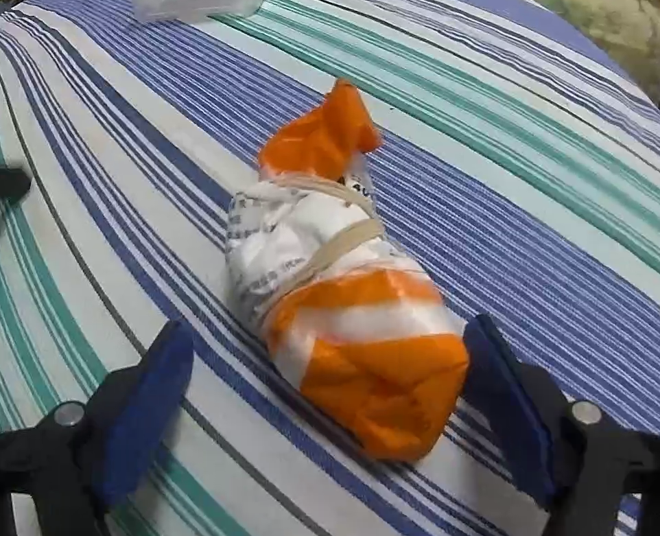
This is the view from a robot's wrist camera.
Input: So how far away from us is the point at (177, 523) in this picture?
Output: I'd estimate 3.7 inches.
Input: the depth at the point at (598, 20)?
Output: 13.9 inches or so.
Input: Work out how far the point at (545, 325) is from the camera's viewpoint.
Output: 4.8 inches from the camera.
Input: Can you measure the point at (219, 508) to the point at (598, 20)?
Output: Approximately 21.5 inches.
